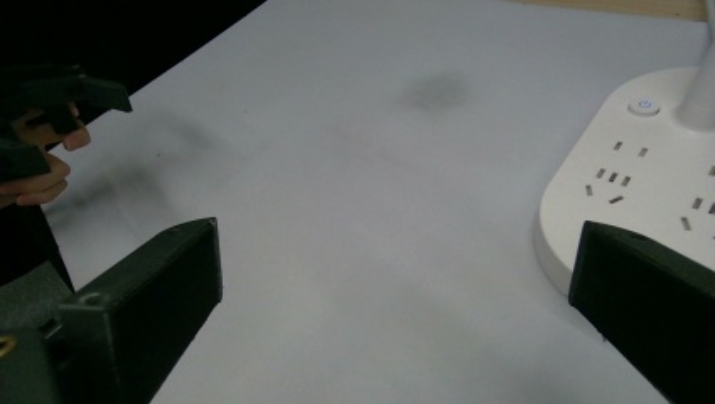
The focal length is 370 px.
Operator: Guess how far the spot at (31, 74) is from the lens. (Unit: cm)
Robot: Roughly 30.7 cm from the viewpoint.
Operator: What's the spatial distance between the spot at (86, 221) and the spot at (587, 273)? (Unit: cm)
Robot: Roughly 44.4 cm.
Operator: How far off is the spot at (375, 148) from whoever took this picture? (Unit: cm)
Robot: Close to 31.5 cm.
Operator: How far does the camera sit from the spot at (528, 68)? (Unit: cm)
Robot: Maybe 31.7 cm.
Operator: Which is the far one, the spot at (587, 273) or the spot at (452, 204)?
Robot: I'd go with the spot at (452, 204).
